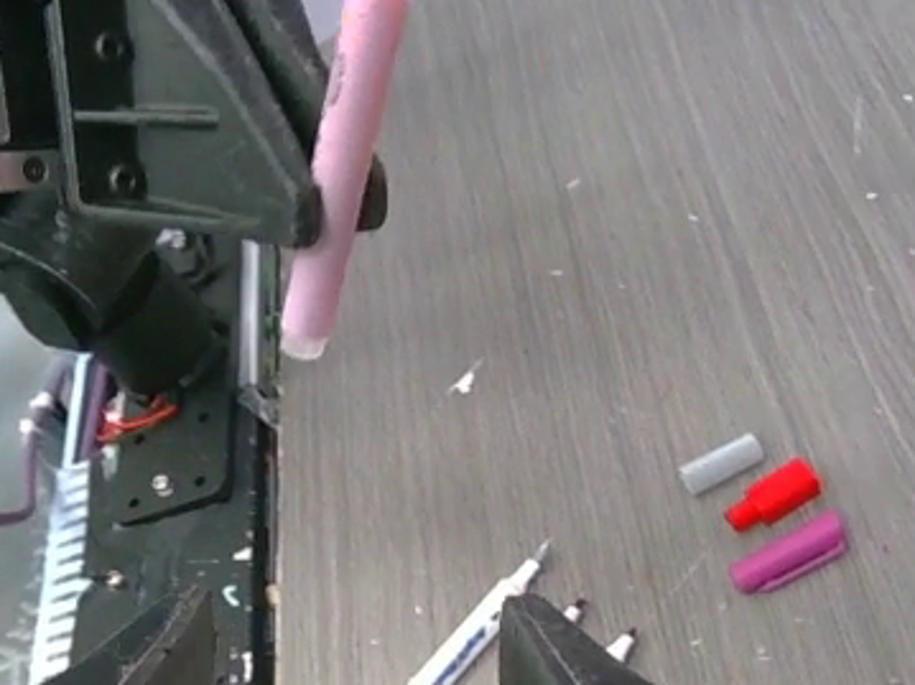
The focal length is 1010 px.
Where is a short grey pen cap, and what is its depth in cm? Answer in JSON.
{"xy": [730, 459], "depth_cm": 38.1}
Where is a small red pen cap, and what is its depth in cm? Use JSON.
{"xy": [793, 485], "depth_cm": 36.1}
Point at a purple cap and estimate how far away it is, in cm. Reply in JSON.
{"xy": [816, 543], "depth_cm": 34.9}
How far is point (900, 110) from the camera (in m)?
0.433
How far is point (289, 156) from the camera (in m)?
0.200
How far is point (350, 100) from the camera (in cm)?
18.4
